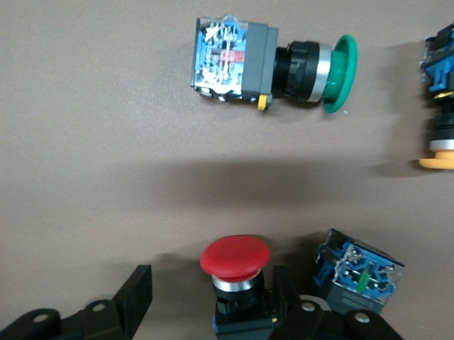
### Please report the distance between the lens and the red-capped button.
Approximately 0.154 m

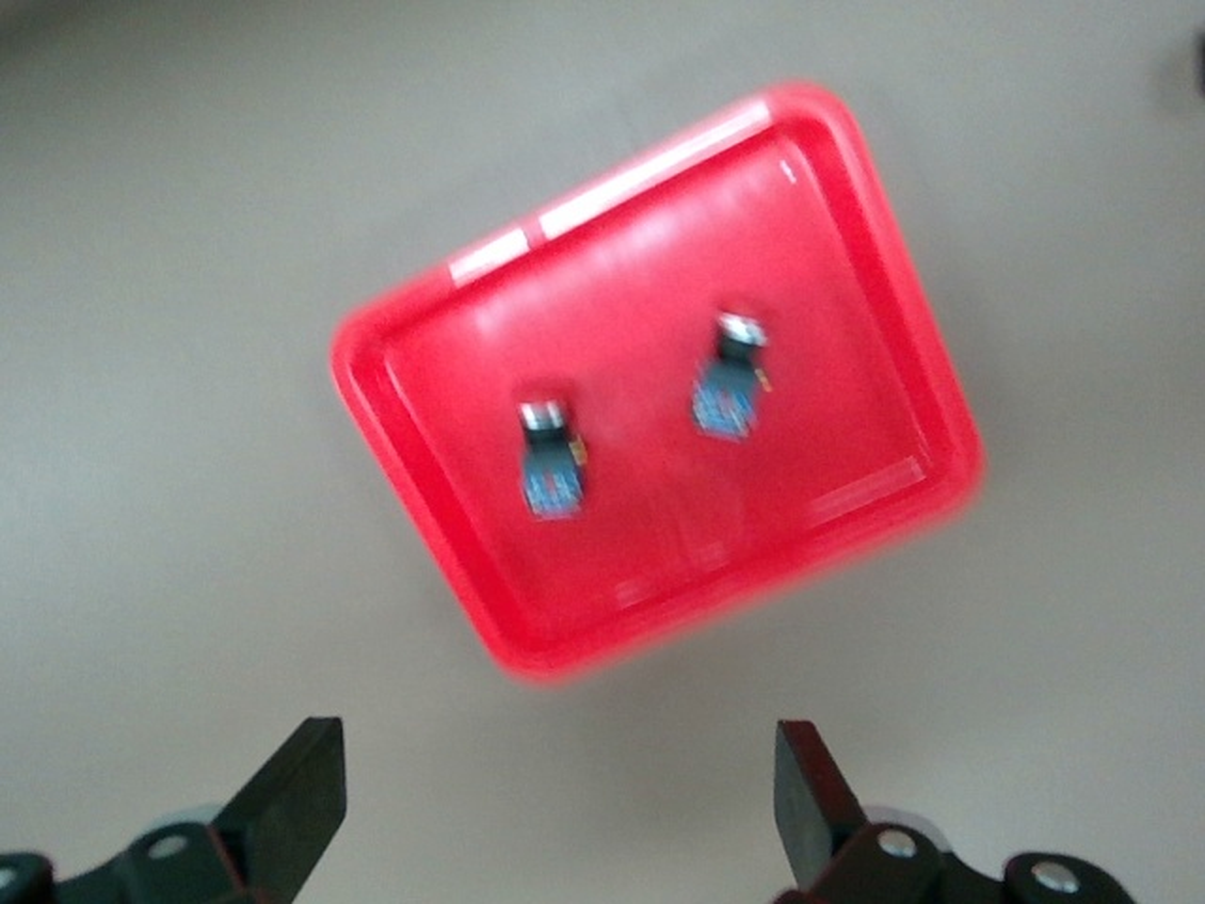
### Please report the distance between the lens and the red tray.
Approximately 0.427 m

